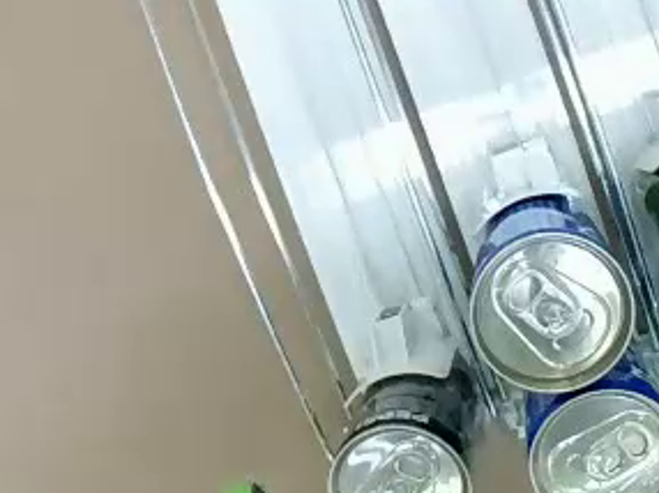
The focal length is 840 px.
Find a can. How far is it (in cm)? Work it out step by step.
Pixel: (549, 296)
Endpoints: (473, 293), (630, 293)
Apparent size = 630 − 473 = 157 px
True size ≈ 4.9 cm
Depth = focal length × true size / apparent size = 840 × 4.9 / 157 = 26.2 cm
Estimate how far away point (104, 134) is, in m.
0.400
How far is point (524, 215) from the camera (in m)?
0.309
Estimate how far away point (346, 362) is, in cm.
41.6
